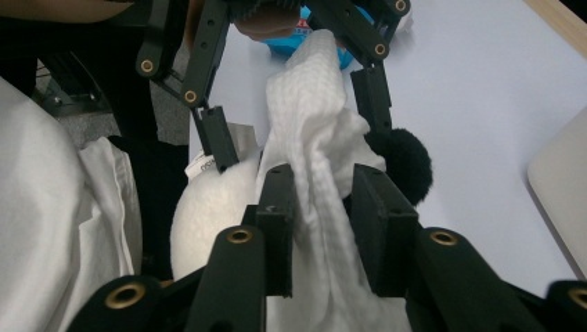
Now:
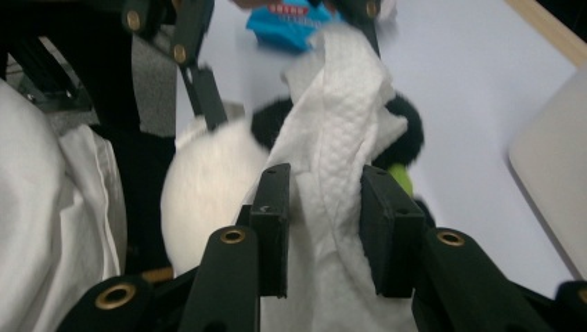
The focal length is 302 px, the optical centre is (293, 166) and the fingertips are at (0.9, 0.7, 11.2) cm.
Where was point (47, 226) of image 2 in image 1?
[67, 239]
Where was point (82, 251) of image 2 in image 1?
[99, 263]
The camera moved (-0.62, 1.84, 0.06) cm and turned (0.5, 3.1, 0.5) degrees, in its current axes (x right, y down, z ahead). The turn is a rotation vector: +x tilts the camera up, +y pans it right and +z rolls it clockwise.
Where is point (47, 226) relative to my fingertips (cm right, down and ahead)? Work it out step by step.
Same point in image 1: (67, 239)
Lens distortion: small
Without the rotation = (67, 239) rotated by (-0.5, -3.1, -0.5) degrees = (41, 247)
Parallax in y = 247 - 226 = 21 px
Pixels from centre = 247 - 166 = 81 px
Depth = (focal length * move down - pixels from centre * move ahead) / parallax = (302 * 1.84 - 81 * 0.06) / 21 = (555.68 - 4.86) / 21 = 550.82 / 21 = 26.2 cm
Right of the camera: about -21.6 cm
Down from the camera: about 5.3 cm
Offset = (right, down, depth) - fingertips = (-21.6, 5.3, 26.2) - (0.9, 0.7, 11.2) = (-22.5, 4.6, 15.0) cm
Between the fingers? no
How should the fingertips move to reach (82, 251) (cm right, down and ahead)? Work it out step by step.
Same point in image 1: (99, 263)
Lens distortion: small
Without the rotation = (99, 263) rotated by (-0.5, -3.1, -0.5) degrees = (75, 271)
Parallax in y = 271 - 251 = 20 px
Pixels from centre = 271 - 166 = 105 px
Depth = (focal length * move down - pixels from centre * move ahead) / parallax = (302 * 1.84 - 105 * 0.06) / 20 = (555.68 - 6.3) / 20 = 549.38 / 20 = 27.5 cm
Right of the camera: about -19.5 cm
Down from the camera: about 7.8 cm
Offset = (right, down, depth) - fingertips = (-19.5, 7.8, 27.5) - (0.9, 0.7, 11.2) = (-20.4, 7.1, 16.3) cm
Between the fingers? no
